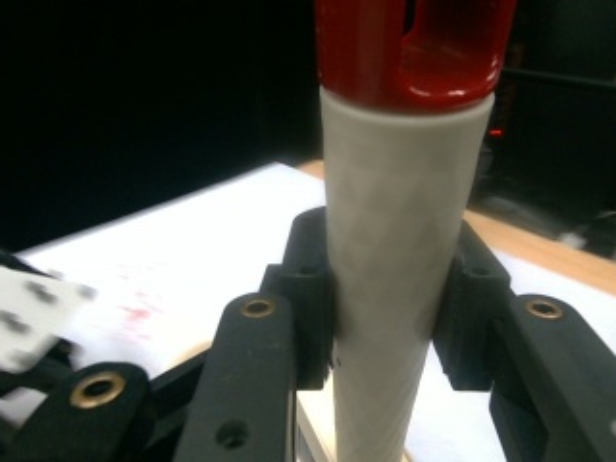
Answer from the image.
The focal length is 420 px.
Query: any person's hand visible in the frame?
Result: No, there's no hand in view.
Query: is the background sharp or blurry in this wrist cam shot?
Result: The background is blurry.
Query: What is the distance between the camera and the spot at pixel <135, 126>? Roughly is fine.
Result: 1170 millimeters
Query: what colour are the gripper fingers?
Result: Black, with brass-coloured rings
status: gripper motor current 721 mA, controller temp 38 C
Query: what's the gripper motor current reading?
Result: The gripper motor current is 721 mA.
